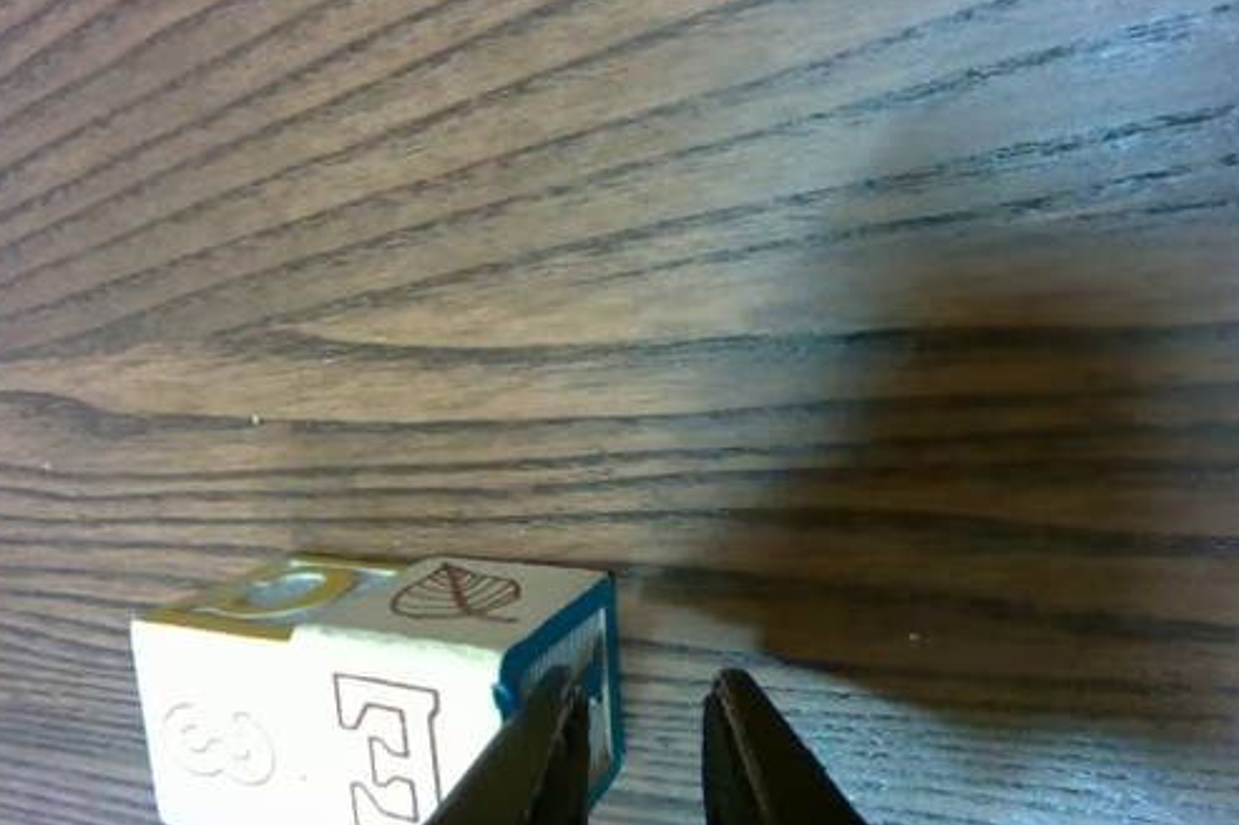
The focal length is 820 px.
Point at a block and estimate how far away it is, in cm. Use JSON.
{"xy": [338, 672], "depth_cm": 9.6}
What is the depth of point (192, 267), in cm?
13.7
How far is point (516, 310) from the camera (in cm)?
11.4
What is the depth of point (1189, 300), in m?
0.08
